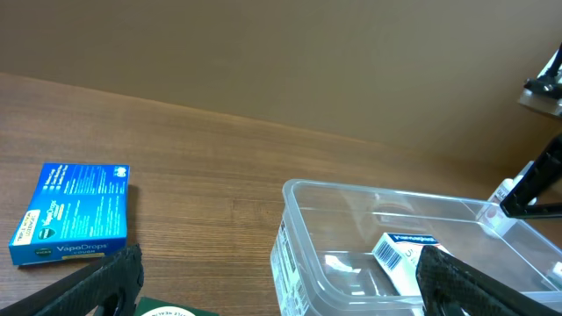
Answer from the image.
How far am I from the box @ (399,254), measured at the fingertips? Report lengths in centimetres. A rough figure will do. Just the number.
27

How far am I from the container @ (290,237), measured at the fingertips? Report lengths in centimetres. A rough figure will do. Just the number.
14

